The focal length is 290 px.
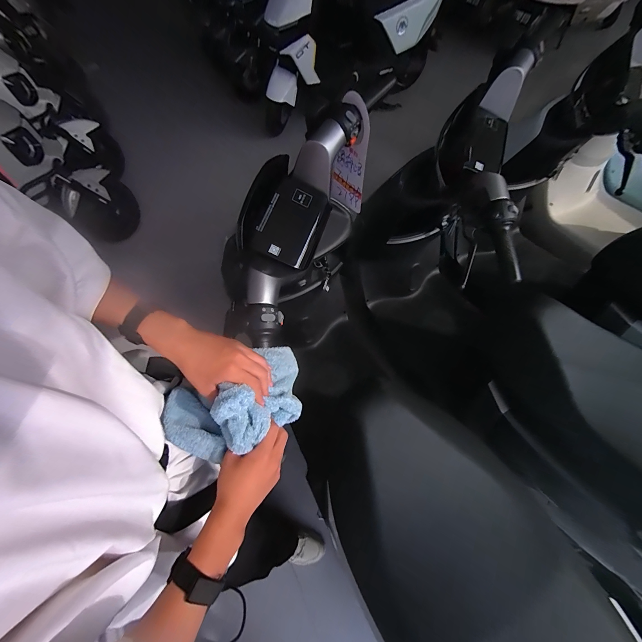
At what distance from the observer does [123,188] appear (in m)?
1.940

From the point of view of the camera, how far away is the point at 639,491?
1.823 ft

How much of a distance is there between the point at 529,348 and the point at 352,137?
882mm

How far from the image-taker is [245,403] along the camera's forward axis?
37.0 cm

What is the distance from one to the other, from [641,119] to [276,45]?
86.96 inches

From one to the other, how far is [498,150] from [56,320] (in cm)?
88.6

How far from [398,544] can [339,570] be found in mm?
694

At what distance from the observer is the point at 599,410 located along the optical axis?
1.994 feet

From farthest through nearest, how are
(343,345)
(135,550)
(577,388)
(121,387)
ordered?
(343,345) > (577,388) > (121,387) > (135,550)

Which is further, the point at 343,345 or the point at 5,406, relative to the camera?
the point at 343,345

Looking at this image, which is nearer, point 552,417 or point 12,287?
point 12,287

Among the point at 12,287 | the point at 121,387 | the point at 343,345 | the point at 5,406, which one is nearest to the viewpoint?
the point at 5,406

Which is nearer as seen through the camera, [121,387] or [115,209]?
[121,387]

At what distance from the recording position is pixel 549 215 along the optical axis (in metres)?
1.398

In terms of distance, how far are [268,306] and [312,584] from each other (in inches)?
44.31

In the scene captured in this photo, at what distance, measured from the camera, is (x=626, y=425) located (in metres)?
0.580

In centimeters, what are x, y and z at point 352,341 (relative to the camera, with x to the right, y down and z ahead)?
(12.4, 8.1, 115.9)

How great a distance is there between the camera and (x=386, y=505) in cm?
57.6

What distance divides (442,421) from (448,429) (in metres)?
0.022

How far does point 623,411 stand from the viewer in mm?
591

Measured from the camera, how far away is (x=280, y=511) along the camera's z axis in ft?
3.604

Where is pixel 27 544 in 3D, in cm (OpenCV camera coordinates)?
(-18.8, 14.4, 18.7)

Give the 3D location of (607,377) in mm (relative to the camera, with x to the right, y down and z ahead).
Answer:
(618, 123, 626)
